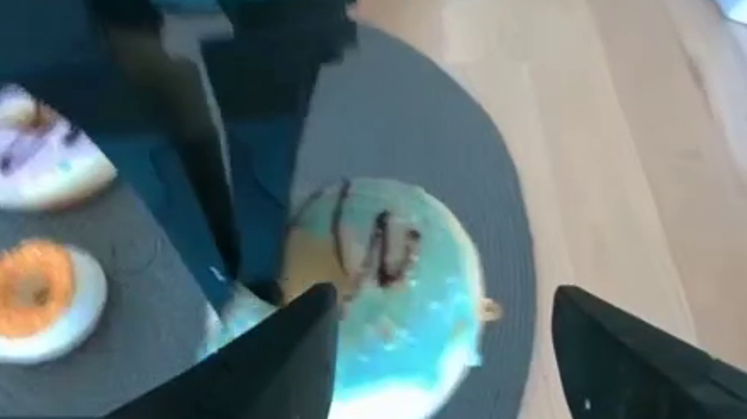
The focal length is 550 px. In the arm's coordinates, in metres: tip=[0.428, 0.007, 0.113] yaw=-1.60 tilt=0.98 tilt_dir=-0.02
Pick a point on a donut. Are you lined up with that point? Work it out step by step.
Donut: at (382, 294)
Spot straight below the gripper: (447, 348)
Error right in the picture: about -0.014 m
Error up in the picture: about 0.012 m
Picture right, in the arm's axes = (cos(yaw), sin(yaw)) = (cos(-1.60), sin(-1.60)) = (-0.029, -1.000)
Picture up, in the arm's axes = (-sin(yaw), cos(yaw)) = (1.000, -0.029)
Move = error right * picture right + error up * picture up = -0.014 * (-0.029, -1.000) + 0.012 * (1.000, -0.029) = (0.012, 0.014) m
Target = tip + move = (0.428, 0.007) + (0.012, 0.014) = (0.440, 0.021) m
Distance to move = sqrt(0.012^2 + 0.014^2) = 0.018 m
Lined up (within 0.02 m)? 0.018 < 0.02, so yes
